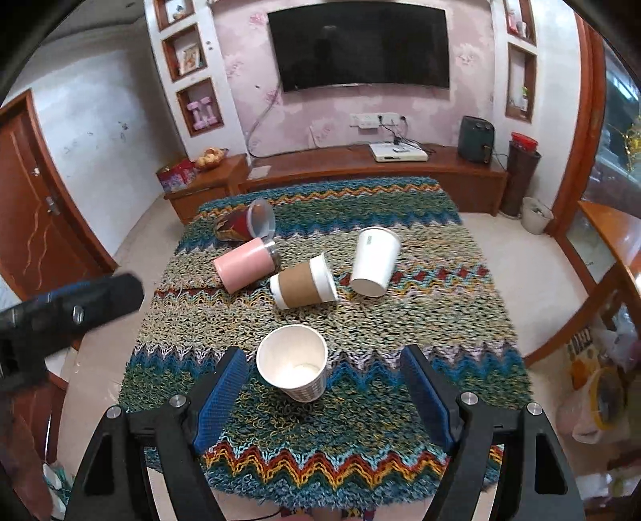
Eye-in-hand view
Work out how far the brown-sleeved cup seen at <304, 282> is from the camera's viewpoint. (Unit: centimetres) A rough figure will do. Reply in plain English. The brown-sleeved cup seen at <304, 282> lies at roughly 33 centimetres from the camera.
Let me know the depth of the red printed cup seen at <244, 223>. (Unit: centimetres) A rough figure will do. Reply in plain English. The camera sees the red printed cup seen at <244, 223> at a depth of 43 centimetres.
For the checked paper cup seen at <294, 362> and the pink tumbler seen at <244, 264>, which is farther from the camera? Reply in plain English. Seen from the camera, of the checked paper cup seen at <294, 362> and the pink tumbler seen at <244, 264> the further one is the pink tumbler.
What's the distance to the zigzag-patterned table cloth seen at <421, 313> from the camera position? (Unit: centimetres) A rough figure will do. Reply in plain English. From the lens, the zigzag-patterned table cloth seen at <421, 313> is about 33 centimetres away.
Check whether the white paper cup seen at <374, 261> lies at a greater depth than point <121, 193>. No
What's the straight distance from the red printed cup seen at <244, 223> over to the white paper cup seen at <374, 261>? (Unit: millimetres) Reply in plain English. The Euclidean distance from the red printed cup seen at <244, 223> to the white paper cup seen at <374, 261> measures 249 millimetres.
